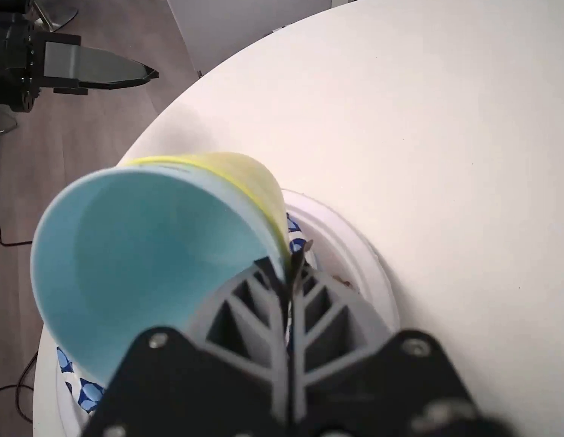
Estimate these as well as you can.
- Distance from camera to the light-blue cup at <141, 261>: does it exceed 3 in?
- Yep.
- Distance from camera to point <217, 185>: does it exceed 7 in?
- Nope.
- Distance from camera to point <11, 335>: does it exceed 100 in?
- Nope.
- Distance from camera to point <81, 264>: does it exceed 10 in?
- Nope.
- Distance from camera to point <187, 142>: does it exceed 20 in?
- Nope.
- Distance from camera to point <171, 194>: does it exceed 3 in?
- Yep.
